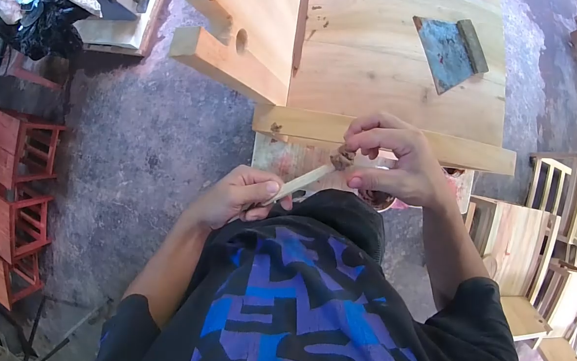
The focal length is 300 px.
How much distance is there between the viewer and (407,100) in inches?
17.90

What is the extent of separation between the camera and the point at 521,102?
1459 mm

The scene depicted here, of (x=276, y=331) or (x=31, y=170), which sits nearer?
(x=276, y=331)

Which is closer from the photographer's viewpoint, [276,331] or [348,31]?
[276,331]

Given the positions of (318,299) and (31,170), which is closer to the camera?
(318,299)

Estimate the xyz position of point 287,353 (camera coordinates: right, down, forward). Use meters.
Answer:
(0.001, 0.157, 0.241)

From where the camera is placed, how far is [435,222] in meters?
0.33

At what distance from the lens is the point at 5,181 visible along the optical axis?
3.951ft

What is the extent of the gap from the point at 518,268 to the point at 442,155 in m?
1.20

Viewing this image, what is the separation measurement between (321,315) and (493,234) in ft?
3.40

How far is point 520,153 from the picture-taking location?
4.893 feet

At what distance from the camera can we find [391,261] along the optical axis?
154.3cm

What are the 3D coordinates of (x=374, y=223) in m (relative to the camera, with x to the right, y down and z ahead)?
(0.153, 0.076, 0.515)

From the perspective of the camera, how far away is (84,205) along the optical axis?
1679mm

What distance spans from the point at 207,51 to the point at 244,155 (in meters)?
1.31

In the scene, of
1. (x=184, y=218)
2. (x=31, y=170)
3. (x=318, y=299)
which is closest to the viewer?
(x=318, y=299)

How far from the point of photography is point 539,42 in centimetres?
141.4

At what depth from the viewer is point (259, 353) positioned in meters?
0.24

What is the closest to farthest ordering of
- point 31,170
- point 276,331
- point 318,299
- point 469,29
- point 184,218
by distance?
point 276,331 < point 318,299 < point 184,218 < point 469,29 < point 31,170

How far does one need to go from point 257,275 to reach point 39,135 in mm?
2371

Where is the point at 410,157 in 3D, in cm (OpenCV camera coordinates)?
(12.8, -2.3, 29.7)

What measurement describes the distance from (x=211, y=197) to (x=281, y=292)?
141 mm

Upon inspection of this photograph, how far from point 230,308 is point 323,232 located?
0.21 meters
